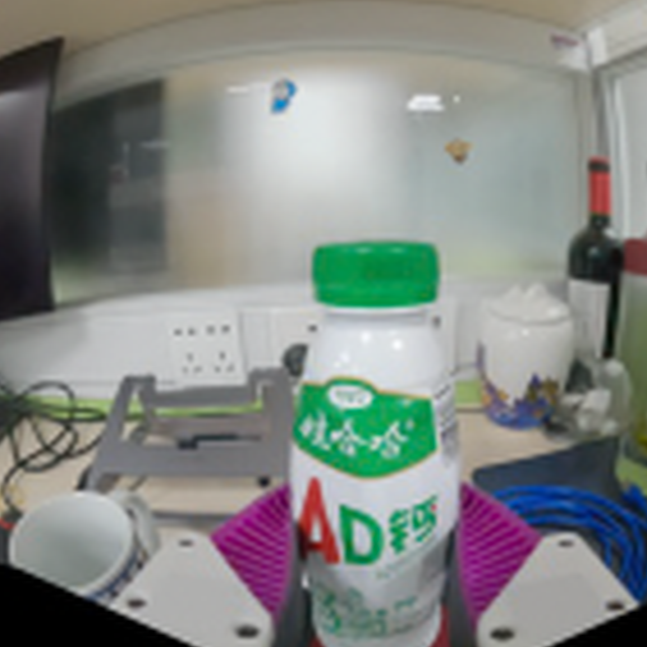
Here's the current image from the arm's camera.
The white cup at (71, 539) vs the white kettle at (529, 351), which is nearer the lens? The white cup.
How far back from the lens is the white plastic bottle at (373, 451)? 9.2cm.
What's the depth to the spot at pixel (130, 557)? 13.7cm.
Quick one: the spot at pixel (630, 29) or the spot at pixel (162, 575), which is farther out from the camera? The spot at pixel (630, 29).
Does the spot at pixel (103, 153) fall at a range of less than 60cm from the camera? Yes.
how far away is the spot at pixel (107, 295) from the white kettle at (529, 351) 46.3cm.
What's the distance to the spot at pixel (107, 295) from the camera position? 43.6cm.
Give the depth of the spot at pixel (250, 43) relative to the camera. 35.8cm.
